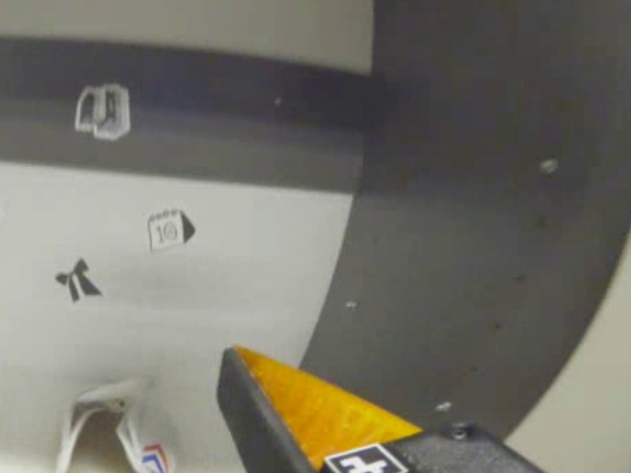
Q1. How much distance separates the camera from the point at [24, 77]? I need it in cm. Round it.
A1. about 26 cm

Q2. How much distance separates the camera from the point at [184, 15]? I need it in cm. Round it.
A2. about 29 cm

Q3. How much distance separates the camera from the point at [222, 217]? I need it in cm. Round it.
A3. about 36 cm

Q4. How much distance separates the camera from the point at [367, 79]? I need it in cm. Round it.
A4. about 37 cm

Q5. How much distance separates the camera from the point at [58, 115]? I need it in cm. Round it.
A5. about 28 cm

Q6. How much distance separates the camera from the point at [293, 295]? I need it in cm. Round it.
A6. about 41 cm

